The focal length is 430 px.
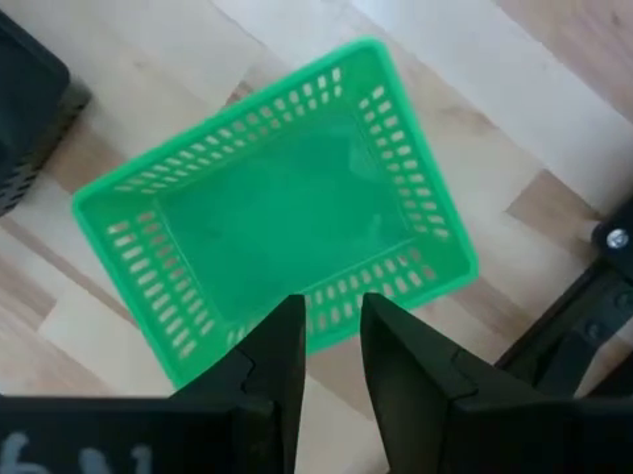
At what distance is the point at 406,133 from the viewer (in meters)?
0.186

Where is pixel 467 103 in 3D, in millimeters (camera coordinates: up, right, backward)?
(72, 81, -235)

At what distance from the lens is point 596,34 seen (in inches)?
9.00

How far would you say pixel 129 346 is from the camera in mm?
264

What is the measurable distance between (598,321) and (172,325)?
21.8 centimetres

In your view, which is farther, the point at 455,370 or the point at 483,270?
the point at 483,270

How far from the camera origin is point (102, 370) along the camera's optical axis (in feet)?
0.875

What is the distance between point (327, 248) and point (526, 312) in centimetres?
12.3

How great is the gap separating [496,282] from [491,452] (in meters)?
0.218

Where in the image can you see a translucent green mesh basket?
[271, 250]

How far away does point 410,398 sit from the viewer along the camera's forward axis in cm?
7.7

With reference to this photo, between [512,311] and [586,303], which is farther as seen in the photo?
[512,311]

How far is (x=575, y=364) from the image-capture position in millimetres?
227

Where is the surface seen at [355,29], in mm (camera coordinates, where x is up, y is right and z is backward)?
(110, 20, -229)

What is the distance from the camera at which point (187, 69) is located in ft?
0.765

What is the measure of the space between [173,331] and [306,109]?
0.431 ft

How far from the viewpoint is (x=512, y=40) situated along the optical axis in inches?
9.02
